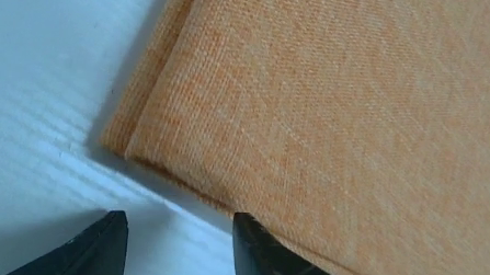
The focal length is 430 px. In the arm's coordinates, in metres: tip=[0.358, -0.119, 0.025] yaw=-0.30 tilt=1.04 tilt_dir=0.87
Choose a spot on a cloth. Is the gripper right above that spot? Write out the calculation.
Cloth: at (339, 80)
Where the gripper would land: (162, 218)
Offset right in the image ≈ 0.086 m
Offset up in the image ≈ 0.061 m
Image right, in the arm's axes = (cos(yaw), sin(yaw)) = (cos(-0.30), sin(-0.30)) = (0.955, -0.296)
Image up, in the arm's axes = (-sin(yaw), cos(yaw)) = (0.296, 0.955)
Move = offset right × image right + offset up × image up = 0.086 × (0.955, -0.296) + 0.061 × (0.296, 0.955) = (0.100, 0.033) m
Target = tip + move = (0.358, -0.119) + (0.100, 0.033) = (0.458, -0.086) m
Length of the move = √(0.100² + 0.033²) = 0.105 m
Lined up (within 0.02 m)? 0.105 ≥ 0.02, so no
